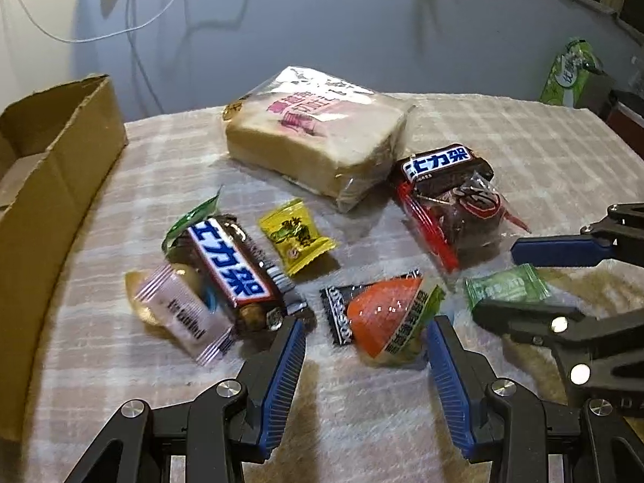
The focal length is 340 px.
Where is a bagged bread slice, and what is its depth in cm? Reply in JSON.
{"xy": [332, 135], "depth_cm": 19.1}
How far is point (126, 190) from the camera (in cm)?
18.8
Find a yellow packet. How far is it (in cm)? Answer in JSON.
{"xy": [292, 231], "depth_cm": 17.2}
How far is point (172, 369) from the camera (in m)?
0.12
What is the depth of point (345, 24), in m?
0.58
